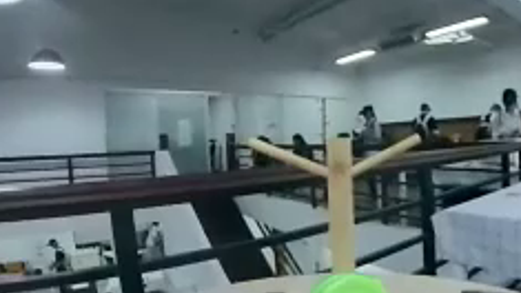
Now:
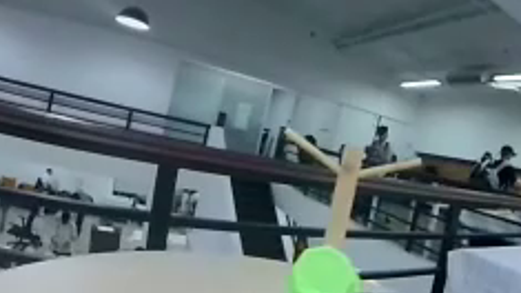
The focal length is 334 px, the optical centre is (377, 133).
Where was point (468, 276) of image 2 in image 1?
[457, 234]
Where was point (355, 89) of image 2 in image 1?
[290, 77]
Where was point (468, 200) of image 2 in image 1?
[434, 160]
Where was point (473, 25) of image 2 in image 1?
out of view
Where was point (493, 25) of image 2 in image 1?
out of view
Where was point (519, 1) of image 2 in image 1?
out of view
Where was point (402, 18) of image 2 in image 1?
out of view
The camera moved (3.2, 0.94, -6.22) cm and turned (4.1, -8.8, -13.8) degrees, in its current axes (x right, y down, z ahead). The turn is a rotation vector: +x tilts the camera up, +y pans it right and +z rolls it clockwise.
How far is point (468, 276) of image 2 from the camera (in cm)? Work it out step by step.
Match in image 1: (457, 234)
Lens distortion: too large to triangulate
Estimated depth ≈ 128.7 cm
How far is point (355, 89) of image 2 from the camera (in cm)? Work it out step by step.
Match in image 1: (290, 77)
Lens distortion: small
With the camera's turn undone = (290, 77) rotated by (-4.1, 8.8, 13.8) degrees = (356, 90)
Parallax in x = 356 − 355 = 1 px, too small to triangulate
Estimated depth ≈ 629.7 cm
